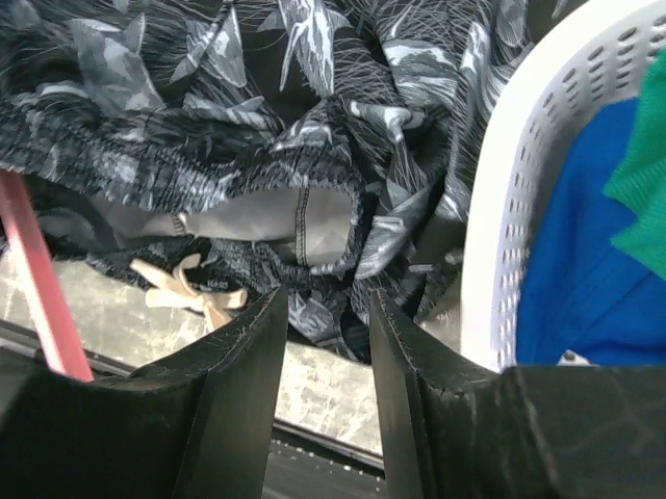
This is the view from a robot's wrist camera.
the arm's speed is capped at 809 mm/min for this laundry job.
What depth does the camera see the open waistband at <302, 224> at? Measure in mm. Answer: 273 mm
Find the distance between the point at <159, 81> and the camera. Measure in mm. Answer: 227 mm
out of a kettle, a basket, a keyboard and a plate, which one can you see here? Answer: basket
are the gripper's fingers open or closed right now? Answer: the gripper is open, with a gap between its two fingers.
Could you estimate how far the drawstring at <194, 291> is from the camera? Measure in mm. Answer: 295 mm
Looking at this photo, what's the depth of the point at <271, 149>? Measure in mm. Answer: 230 mm
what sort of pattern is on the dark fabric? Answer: grey leaf-like shapes on black
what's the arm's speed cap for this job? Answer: the arm's speed is capped at 809 mm/min.
